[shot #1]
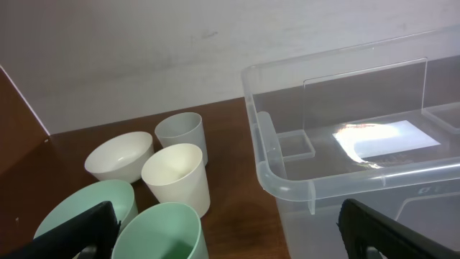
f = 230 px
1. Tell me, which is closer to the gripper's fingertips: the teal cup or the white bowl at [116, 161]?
the teal cup
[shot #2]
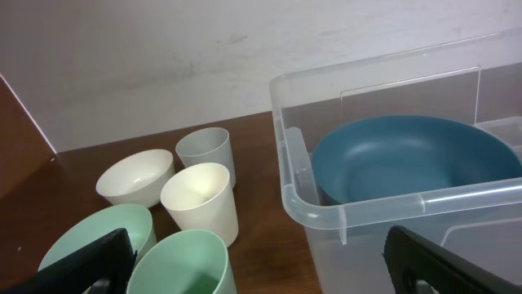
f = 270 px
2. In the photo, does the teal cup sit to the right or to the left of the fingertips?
left
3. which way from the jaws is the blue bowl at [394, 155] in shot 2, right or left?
right
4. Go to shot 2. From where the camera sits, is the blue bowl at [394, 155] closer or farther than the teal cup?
farther
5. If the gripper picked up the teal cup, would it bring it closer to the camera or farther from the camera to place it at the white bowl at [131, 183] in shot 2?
farther
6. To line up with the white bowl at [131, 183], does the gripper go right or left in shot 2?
left
